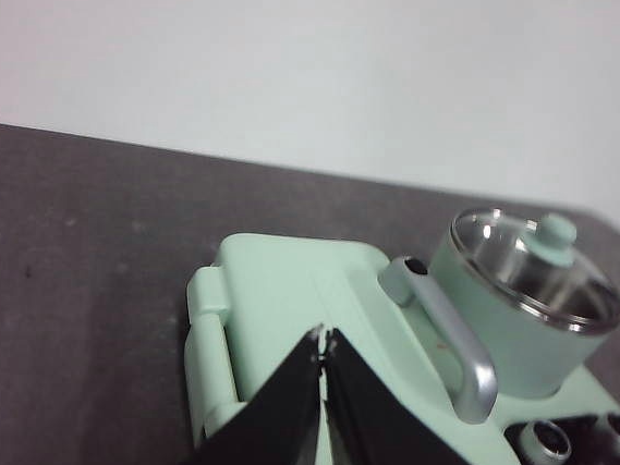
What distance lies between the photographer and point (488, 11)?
0.730m

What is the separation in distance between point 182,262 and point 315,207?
9.55 inches

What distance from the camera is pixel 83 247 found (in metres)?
0.487

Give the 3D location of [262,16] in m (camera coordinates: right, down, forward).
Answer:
(-0.062, -0.279, 0.640)

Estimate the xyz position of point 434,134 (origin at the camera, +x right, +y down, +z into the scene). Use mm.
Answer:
(211, -167, 833)

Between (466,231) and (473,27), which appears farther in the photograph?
(473,27)

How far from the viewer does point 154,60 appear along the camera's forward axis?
63.4cm

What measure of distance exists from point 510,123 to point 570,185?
0.814 feet

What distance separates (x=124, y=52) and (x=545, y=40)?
636 millimetres

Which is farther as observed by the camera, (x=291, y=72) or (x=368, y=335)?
(x=291, y=72)

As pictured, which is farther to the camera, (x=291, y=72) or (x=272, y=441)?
(x=291, y=72)

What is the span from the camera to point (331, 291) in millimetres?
405

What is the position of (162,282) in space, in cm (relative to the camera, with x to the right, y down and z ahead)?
(-14.1, 4.8, 48.2)

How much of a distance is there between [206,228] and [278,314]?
24.3cm

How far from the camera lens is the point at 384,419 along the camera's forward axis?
0.080 meters

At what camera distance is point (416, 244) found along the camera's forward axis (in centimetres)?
70.3

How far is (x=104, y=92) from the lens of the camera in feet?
2.096

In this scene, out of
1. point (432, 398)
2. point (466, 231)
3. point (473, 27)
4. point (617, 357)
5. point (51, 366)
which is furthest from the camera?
point (473, 27)

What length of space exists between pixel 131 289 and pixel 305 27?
41.8 centimetres

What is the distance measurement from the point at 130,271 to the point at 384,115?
475mm

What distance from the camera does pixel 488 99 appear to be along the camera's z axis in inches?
32.38

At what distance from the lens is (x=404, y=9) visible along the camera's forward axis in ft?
2.266

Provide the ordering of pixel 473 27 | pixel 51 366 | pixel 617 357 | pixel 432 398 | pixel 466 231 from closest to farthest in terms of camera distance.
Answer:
pixel 432 398
pixel 51 366
pixel 466 231
pixel 617 357
pixel 473 27
